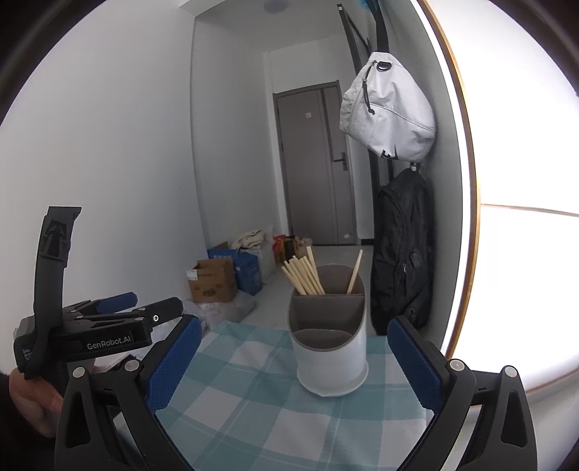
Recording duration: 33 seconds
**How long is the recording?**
The recording is 33 seconds long.

**Are the camera and the teal-and-white checked cloth at [253, 402] less than 10 centimetres apart?**
no

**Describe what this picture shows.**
A wide-angle view from a gripper shows a white and grey holder with wooden sticks on a checked cloth, with bags hanging on the right and boxes near a door behind.

**For the utensil holder at [331, 348] and the surface at [455, 365], whose distance to the camera is larger?**
utensil holder at [331, 348]

**I need the depth offset of the black backpack at [400, 261] relative to the single chopstick at [355, 272], please. (in centimeters)**
16.9

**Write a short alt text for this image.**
A gripper faces a container of wooden sticks on a checked tablecloth in a home interior.

